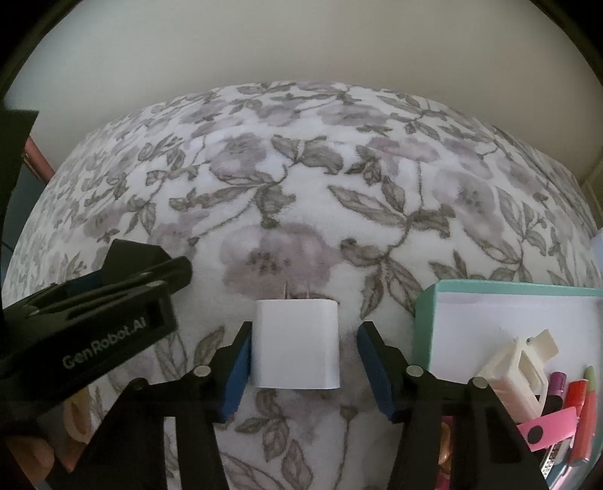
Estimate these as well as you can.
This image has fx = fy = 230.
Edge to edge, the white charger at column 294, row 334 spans 4.0 cm.
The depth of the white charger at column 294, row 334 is 10.0 cm.
